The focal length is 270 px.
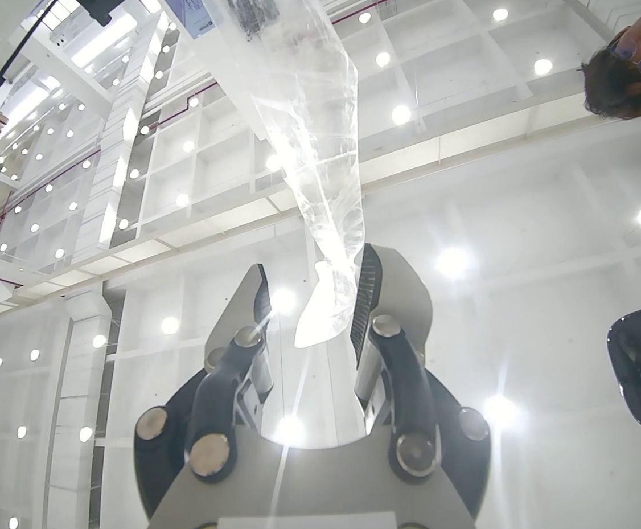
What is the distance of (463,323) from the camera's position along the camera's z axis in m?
2.87

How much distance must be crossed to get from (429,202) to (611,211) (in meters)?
1.98

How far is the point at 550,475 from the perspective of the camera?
2410 mm

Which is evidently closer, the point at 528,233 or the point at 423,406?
the point at 423,406

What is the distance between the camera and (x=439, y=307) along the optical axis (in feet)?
9.70

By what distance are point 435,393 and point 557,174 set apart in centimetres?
409.4

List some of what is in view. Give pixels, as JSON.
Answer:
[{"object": "tape", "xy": [322, 142]}]

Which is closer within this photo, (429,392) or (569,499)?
(429,392)

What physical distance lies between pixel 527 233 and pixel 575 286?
0.69 metres

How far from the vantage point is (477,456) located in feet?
0.21

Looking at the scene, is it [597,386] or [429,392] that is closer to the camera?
[429,392]

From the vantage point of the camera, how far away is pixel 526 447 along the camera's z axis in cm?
250.2

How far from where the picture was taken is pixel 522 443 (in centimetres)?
252.0

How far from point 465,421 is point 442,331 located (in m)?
3.18

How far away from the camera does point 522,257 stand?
288.8 centimetres

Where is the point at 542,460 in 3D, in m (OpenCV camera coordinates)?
(2.083, 1.858, 2.446)

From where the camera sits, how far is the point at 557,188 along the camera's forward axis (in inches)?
115.43

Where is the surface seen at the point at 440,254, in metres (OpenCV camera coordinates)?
(1.349, -0.071, 3.074)
